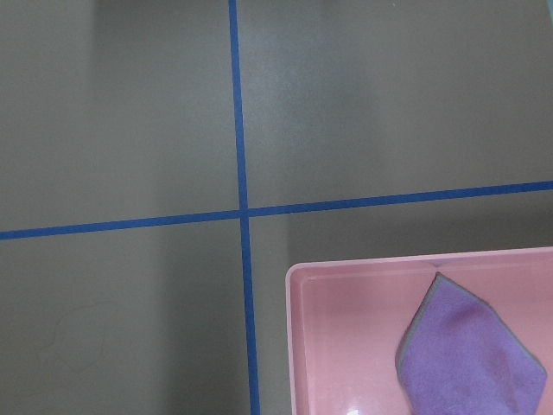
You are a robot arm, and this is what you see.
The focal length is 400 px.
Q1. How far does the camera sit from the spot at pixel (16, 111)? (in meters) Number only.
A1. 0.527

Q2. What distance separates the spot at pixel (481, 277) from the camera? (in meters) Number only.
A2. 0.431

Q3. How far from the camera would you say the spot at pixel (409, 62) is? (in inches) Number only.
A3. 19.4

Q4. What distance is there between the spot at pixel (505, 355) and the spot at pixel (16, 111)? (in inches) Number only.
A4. 25.6

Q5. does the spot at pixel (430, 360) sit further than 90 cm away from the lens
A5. no

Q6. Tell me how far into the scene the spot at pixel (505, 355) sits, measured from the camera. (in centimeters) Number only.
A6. 40.1

